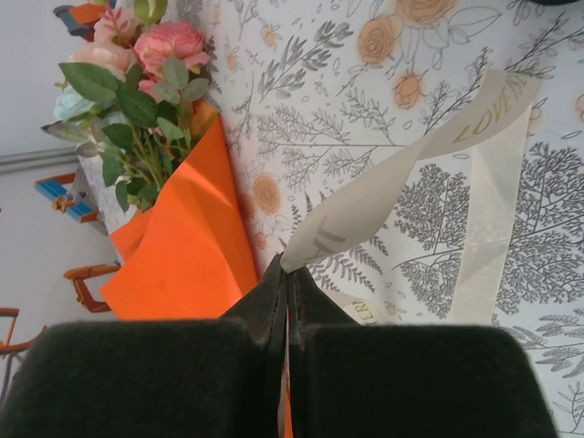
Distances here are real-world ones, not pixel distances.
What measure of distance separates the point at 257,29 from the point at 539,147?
0.762 ft

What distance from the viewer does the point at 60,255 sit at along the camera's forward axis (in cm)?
84.2

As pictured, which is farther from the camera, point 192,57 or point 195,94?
point 195,94

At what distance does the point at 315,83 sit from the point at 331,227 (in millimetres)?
171

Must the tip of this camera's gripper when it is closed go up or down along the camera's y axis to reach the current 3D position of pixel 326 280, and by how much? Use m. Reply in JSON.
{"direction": "down", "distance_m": 0.038}

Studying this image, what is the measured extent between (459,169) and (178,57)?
0.27 m

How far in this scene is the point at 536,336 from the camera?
0.677 feet

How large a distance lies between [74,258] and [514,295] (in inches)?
36.41

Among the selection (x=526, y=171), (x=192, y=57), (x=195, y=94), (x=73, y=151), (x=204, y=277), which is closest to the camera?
(x=526, y=171)

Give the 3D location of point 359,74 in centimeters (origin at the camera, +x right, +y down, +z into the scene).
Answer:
(4.4, -9.8, 24.4)

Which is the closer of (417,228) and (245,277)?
(417,228)

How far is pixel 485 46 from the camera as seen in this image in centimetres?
18.5

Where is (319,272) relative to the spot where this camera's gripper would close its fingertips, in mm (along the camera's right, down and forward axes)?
(26, 31, 181)

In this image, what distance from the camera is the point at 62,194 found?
878 mm

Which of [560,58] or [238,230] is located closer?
[560,58]

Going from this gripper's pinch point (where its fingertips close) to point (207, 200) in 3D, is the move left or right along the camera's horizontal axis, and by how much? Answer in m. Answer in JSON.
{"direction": "left", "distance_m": 0.084}

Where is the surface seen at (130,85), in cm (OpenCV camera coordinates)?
(-17.1, -13.9, 37.4)

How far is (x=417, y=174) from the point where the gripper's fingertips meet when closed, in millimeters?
127

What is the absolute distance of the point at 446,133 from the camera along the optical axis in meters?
0.20

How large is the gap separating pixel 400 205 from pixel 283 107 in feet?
0.43

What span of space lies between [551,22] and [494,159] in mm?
67

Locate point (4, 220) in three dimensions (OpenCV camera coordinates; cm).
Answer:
(-65.0, 0.6, 79.7)

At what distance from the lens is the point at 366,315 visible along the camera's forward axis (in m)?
0.30

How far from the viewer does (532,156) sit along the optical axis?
18.3cm

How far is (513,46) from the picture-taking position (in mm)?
176

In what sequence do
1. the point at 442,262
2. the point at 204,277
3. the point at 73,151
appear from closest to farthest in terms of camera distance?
the point at 442,262 < the point at 204,277 < the point at 73,151

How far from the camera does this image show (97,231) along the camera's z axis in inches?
35.52
